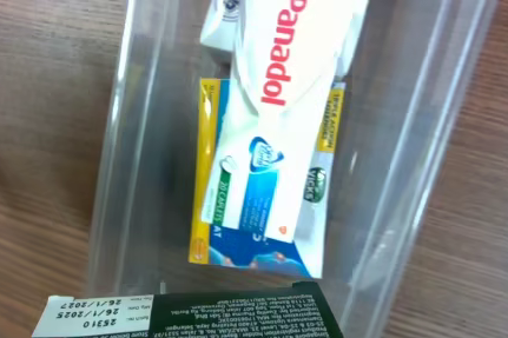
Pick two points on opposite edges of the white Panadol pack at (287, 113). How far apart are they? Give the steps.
Physical size ≈ 4.5 cm
Opposite edges: (229, 99), (319, 122)
Size in pixels = √((319 - 229)² + (122 - 99)²) = 93 px
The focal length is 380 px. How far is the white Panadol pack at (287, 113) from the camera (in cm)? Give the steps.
Distance = focal length × physical size / size in pixels = 380 × 4.5 / 93 = 18.4 cm
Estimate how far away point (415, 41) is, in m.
0.22
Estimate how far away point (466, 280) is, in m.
0.24
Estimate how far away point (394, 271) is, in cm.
24.8
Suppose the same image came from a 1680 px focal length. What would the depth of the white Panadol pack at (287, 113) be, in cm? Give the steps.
Distance = focal length × physical size / size in pixels = 1680 × 4.5 / 93 = 81.3 cm
